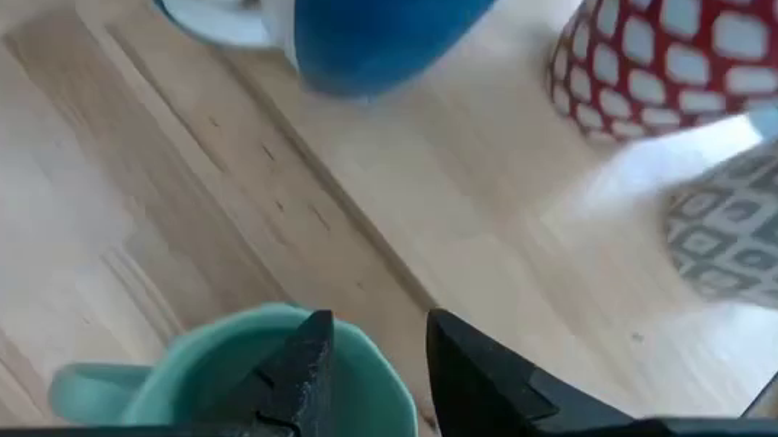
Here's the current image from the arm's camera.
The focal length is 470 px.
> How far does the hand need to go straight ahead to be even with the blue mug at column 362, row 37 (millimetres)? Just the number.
55
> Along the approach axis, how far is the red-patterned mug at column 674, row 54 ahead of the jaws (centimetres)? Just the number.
7
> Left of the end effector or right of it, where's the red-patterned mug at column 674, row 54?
right
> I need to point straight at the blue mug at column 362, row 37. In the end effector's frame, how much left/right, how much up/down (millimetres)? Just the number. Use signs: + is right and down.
(-4, -66)
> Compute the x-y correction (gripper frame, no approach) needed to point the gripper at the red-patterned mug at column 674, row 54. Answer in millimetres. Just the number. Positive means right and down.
(102, -63)
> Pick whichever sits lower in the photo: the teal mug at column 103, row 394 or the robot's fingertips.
the teal mug at column 103, row 394
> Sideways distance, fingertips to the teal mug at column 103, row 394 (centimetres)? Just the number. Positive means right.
-8
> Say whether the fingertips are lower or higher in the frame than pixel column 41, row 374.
higher
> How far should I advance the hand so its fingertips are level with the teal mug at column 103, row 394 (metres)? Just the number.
0.02
